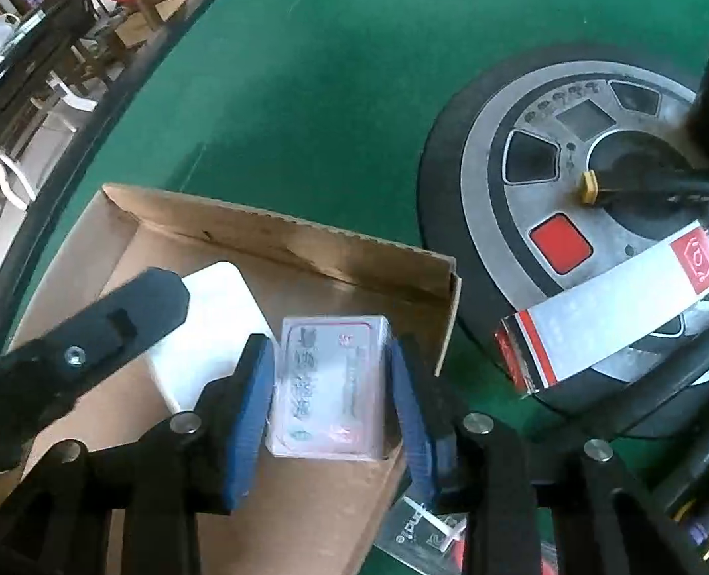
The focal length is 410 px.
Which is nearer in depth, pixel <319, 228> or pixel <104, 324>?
Pixel <104, 324>
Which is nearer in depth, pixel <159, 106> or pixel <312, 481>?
Pixel <312, 481>
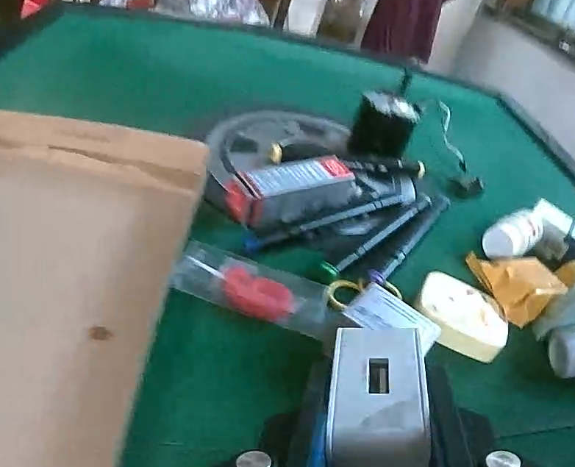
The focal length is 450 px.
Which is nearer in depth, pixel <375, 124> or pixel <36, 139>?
Pixel <36, 139>
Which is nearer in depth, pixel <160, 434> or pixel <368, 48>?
Pixel <160, 434>
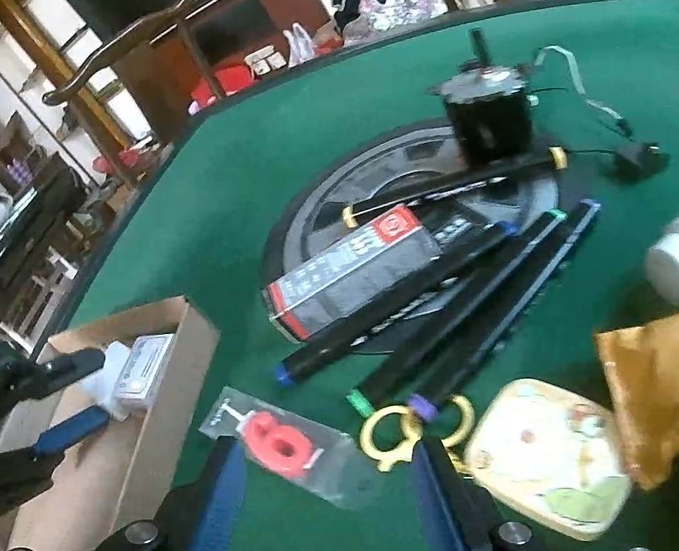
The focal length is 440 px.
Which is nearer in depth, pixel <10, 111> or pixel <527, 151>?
Pixel <527, 151>
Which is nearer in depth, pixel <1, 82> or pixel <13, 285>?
Pixel <13, 285>
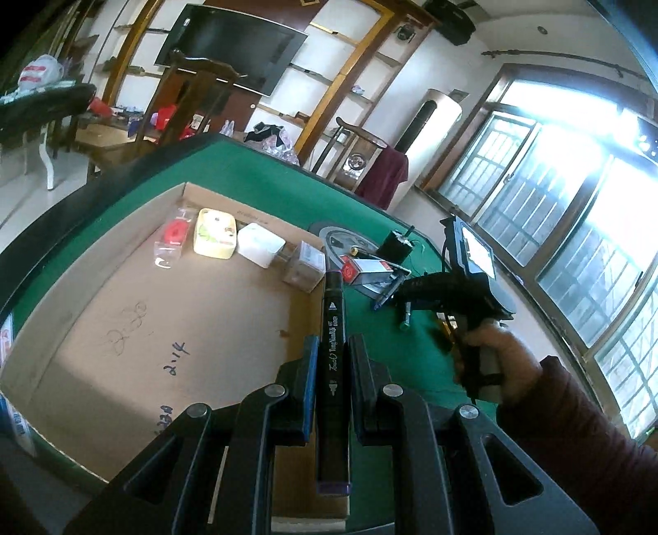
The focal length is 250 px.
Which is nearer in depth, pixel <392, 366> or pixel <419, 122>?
Pixel <392, 366>
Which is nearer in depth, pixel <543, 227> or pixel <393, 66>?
Pixel <543, 227>
